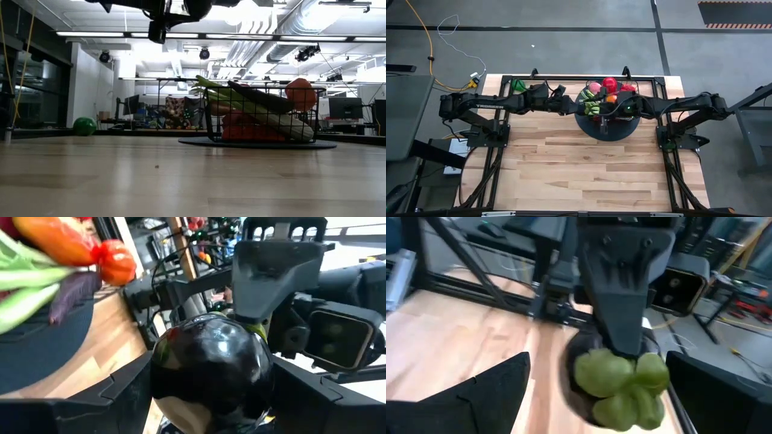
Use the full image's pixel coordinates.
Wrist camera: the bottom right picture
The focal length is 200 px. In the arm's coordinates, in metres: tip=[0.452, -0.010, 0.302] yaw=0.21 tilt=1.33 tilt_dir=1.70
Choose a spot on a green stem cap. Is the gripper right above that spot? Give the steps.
Green stem cap: pixel (620, 382)
Going straight down, the gripper lands at: (601, 358)
Error right in the image: about 0.011 m
Error up in the image: about -0.012 m
Image right, in the arm's axes = (cos(yaw), sin(yaw)) = (cos(0.21), sin(0.21)) = (0.978, 0.208)
Image up, in the arm's axes = (-sin(yaw), cos(yaw)) = (-0.208, 0.978)
Move = error right * image right + error up * image up = 0.011 * (0.978, 0.208) + (-0.012) * (-0.208, 0.978) = (0.013, -0.009) m
New position = tip + move = (0.452, -0.010) + (0.013, -0.009) = (0.465, -0.019) m
Distance to move = sqrt(0.013^2 + (-0.009)^2) = 0.016 m
Lined up (within 0.02 m)? 0.016 < 0.02, so yes
